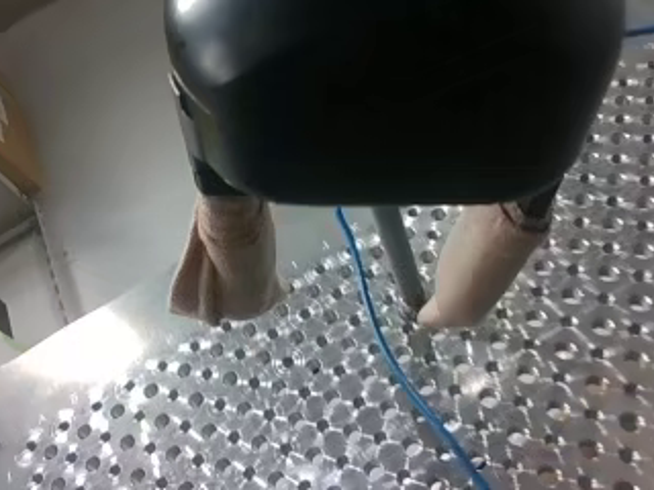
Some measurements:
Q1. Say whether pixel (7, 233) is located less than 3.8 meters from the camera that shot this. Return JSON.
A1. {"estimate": true}

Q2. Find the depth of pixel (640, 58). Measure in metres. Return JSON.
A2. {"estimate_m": 0.4}

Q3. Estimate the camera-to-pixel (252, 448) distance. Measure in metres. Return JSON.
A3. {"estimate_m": 0.3}

